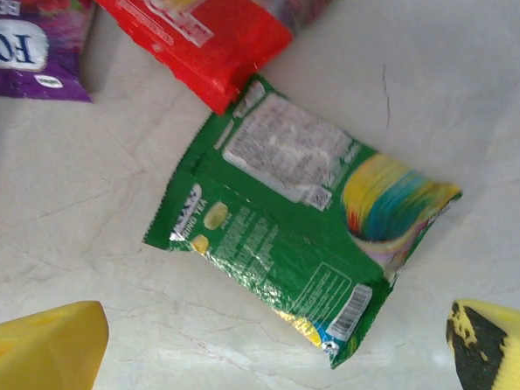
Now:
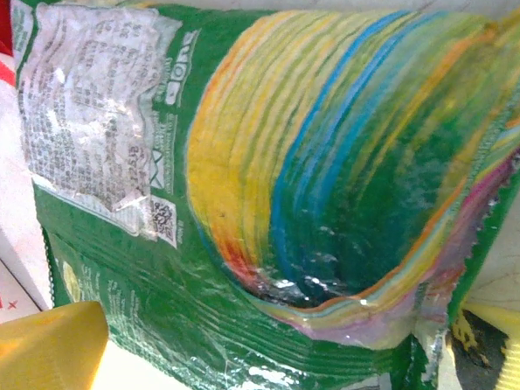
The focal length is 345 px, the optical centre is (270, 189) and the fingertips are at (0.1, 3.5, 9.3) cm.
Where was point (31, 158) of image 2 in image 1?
[237, 147]
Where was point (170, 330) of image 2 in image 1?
[292, 247]
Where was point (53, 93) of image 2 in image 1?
[280, 131]
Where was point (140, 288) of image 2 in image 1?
[282, 224]
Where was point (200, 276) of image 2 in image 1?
[329, 223]
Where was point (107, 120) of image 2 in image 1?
[309, 154]
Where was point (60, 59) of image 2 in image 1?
[289, 121]
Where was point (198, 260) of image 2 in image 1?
[333, 217]
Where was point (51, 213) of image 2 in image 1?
[226, 176]
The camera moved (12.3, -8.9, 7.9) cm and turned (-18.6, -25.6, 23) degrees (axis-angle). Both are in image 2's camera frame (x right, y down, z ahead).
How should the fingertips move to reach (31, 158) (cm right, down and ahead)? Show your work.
Match in image 1: (237, 147)
Lens distortion: small
Corrected for the turn = (237, 147) rotated by (18.6, 25.6, -23) degrees = (356, 6)
Parallax in x = 356 - 31 = 325 px
Pixels from centre = 356 - 270 = 86 px
Depth = (focal length × move right - pixels from centre × move ahead) / parallax = (345 × 12.3 - 86 × 7.9) / 325 = (4243.5 - 679.4) / 325 = 3564.1 / 325 = 11.0 cm
Right of the camera = (x - centre x) × depth / focal length = (31 - 270) × 11.0 / 345 = -7.6 cm
Down from the camera = (y - centre y) × depth / focal length = (158 - 189) × 11.0 / 345 = -1.0 cm
From the fingertips = (right, down, depth) - fingertips = (-7.6, -1.0, 11.0) - (0.1, 3.5, 9.3) = (-7.7, -4.5, 1.7) cm
Is that point where the fingertips would close? no
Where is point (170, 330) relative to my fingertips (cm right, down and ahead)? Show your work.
Match in image 1: (292, 247)
Lens distortion: small
Corrected for the turn = (292, 247) rotated by (18.6, 25.6, -23) degrees = (462, 85)
Parallax in x = 462 - 170 = 292 px
Pixels from centre = 462 - 270 = 192 px
Depth = (focal length × move right - pixels from centre × move ahead) / parallax = (345 × 12.3 - 192 × 7.9) / 292 = (4243.5 - 1516.8) / 292 = 2726.7 / 292 = 9.3 cm
Right of the camera = (x - centre x) × depth / focal length = (170 - 270) × 9.3 / 345 = -2.7 cm
Down from the camera = (y - centre y) × depth / focal length = (330 - 189) × 9.3 / 345 = 3.8 cm
From the fingertips = (right, down, depth) - fingertips = (-2.7, 3.8, 9.3) - (0.1, 3.5, 9.3) = (-2.8, 0.3, 0.0) cm
Is that point where the fingertips would close? maybe
